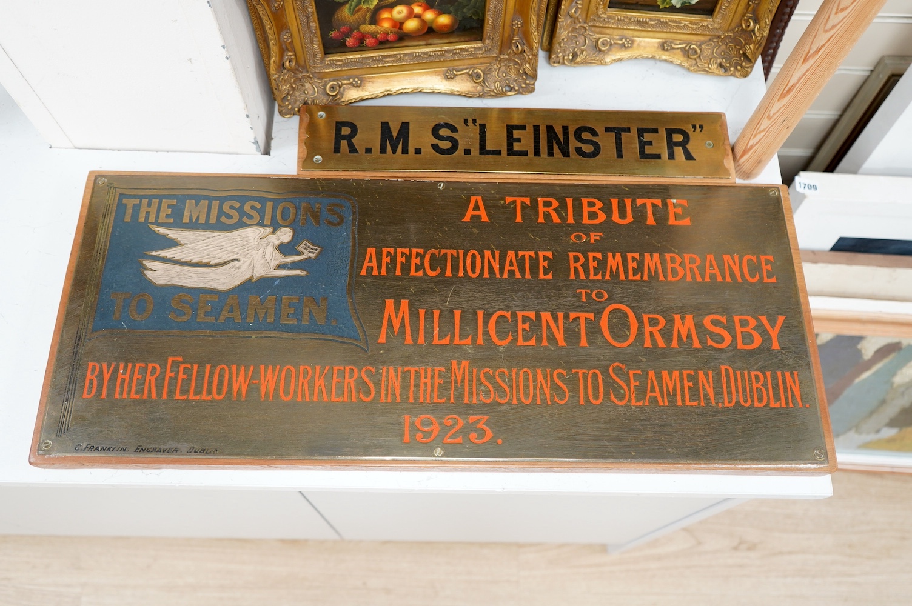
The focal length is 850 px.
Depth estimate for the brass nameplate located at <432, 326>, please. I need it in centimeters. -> Looks like 85.4 centimeters.
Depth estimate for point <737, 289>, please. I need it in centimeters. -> Looks like 87.4 centimeters.
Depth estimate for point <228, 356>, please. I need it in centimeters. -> Looks like 83.7 centimeters.
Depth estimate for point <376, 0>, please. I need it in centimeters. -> Looks like 87.0 centimeters.
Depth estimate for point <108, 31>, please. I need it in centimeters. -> Looks like 80.1 centimeters.
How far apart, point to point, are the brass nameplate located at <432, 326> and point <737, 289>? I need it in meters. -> Best guess: 0.316 meters.
